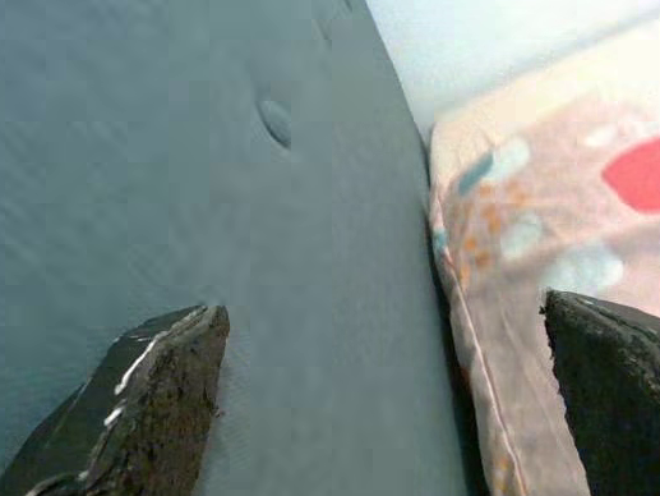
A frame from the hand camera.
1. Tell me the distance from the viewpoint to the point at (9,278). (Unit: cm)
8.7 centimeters
2. Depth estimate for the point at (571,391), please. (Unit: cm)
9.7 centimeters
3. What's the range from the camera to the point at (42,45), in cm?
11.1 centimeters
4. camera to the point at (135,313) distance pls
(Unit: cm)
11.0 centimeters
